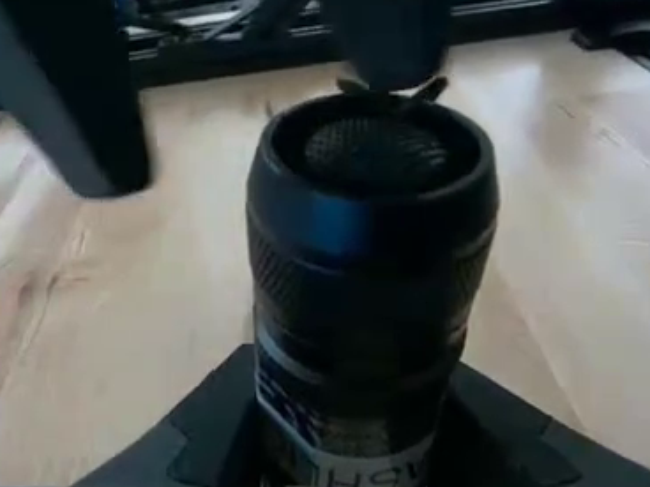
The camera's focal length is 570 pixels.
Query: In terms of distance from the camera, by what margin does pixel (x=574, y=60) exceed pixel (x=380, y=394)? Give it in cm. Digits only.
Result: 33.1
Query: How far are the flashlight @ (x=364, y=302) and pixel (x=477, y=457) from each other? Give it in cm. Digits only.
Result: 3.0
Query: camera to the flashlight @ (x=364, y=302) distance pls
Give it in cm. Digits only.
Result: 6.5
Query: Is it pixel (x=521, y=198) or pixel (x=477, y=457) that's farther from the camera?
Result: pixel (x=521, y=198)
Query: What's the distance from my viewpoint to pixel (x=474, y=452)? Give it in cm. Digits only.
Result: 7.8
Query: If you stretched a string from pixel (x=101, y=122) straight to pixel (x=380, y=394), how long would it be? Give it in cm. Digits only.
Result: 4.7
Query: Find the depth of pixel (x=20, y=262). Give it in cm. Digits only.
Result: 26.3
Query: Estimate the camera's range to pixel (x=101, y=122). Give it in cm. Digits only.
Result: 6.3
